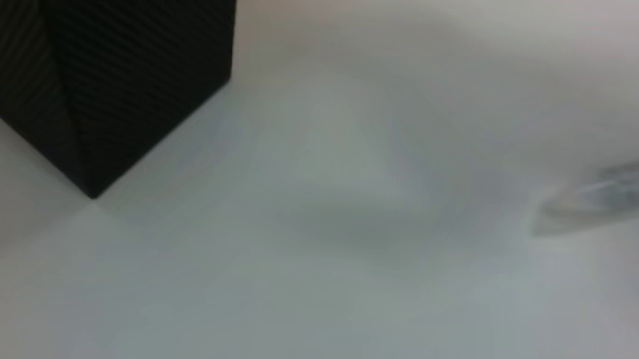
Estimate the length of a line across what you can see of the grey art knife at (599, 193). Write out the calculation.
Real span ≈ 1.7 cm
Edge pixels: (595, 176), (608, 222)
Apparent span = √((608 - 595)² + (222 - 176)²) = 48 px
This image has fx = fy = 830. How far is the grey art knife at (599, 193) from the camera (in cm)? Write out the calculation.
Depth = focal length · real span / apparent span = 830 · 1.7 / 48 = 29.4 cm
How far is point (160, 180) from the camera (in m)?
0.29
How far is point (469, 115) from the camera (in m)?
0.31
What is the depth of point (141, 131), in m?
0.28
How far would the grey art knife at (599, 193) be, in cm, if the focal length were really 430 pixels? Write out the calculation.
Depth = focal length · real span / apparent span = 430 · 1.7 / 48 = 15.2 cm
